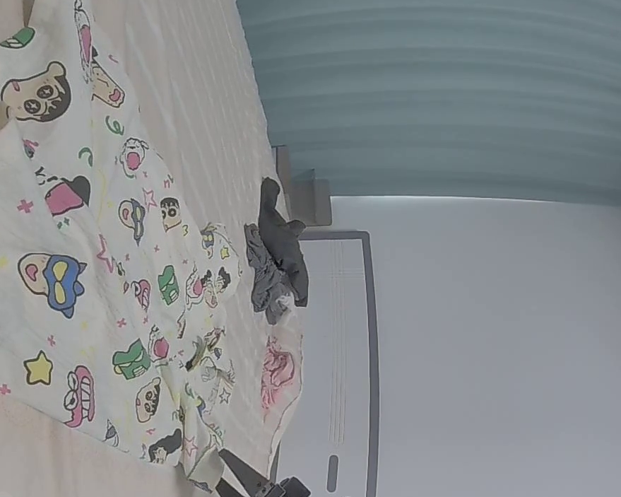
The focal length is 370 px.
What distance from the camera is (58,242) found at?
17.9 centimetres

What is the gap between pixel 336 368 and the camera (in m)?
1.687

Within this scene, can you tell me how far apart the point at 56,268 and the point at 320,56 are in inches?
66.71

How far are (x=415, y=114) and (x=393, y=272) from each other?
791 millimetres

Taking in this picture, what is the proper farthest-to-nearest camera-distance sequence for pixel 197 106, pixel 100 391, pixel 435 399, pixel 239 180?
pixel 435 399, pixel 239 180, pixel 197 106, pixel 100 391

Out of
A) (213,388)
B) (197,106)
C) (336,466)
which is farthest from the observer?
(336,466)

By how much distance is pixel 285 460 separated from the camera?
1.427 metres

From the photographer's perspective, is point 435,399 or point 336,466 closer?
point 336,466

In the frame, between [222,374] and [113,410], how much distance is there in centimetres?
32.8

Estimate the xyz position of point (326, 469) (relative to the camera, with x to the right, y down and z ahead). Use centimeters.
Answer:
(12.0, 91.3, 142.4)

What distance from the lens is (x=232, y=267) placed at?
2.062 ft

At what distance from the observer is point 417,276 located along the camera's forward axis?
2.027 metres

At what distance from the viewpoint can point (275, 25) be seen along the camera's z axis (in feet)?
4.930

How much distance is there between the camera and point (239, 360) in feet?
2.616

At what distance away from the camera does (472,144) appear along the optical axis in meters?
2.017

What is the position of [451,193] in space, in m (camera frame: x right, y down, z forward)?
(0.852, -0.342, 2.323)

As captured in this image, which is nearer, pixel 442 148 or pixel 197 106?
pixel 197 106

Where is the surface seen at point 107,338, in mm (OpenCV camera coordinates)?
(-150, 66, 241)

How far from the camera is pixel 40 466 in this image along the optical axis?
162mm

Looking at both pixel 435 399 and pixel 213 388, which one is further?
pixel 435 399

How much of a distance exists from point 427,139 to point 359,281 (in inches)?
32.27

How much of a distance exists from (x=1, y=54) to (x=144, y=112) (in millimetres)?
223

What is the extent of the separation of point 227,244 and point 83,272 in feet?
1.328
